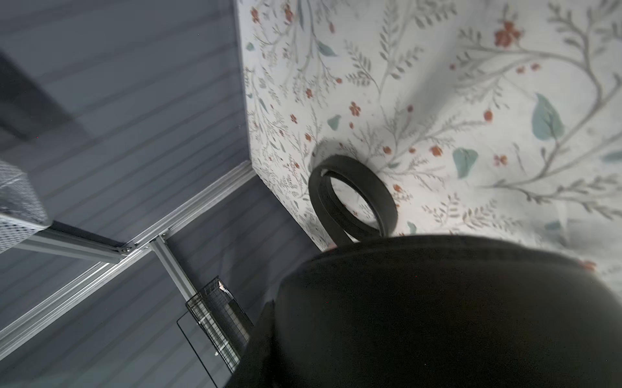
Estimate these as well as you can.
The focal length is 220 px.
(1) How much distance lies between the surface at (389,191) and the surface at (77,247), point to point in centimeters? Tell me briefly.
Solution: About 63.6 centimetres.
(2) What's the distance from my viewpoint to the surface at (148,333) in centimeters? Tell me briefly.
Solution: 58.0 centimetres or so.
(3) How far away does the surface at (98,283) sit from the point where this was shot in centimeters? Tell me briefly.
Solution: Close to 59.1 centimetres.
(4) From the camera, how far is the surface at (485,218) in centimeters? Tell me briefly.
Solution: Looks like 21.7 centimetres.
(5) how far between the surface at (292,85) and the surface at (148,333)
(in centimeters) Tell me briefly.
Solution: Roughly 68.8 centimetres.
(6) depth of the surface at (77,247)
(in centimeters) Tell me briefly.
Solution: Somewhere near 46.8 centimetres.
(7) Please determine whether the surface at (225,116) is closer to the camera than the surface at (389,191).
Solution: No
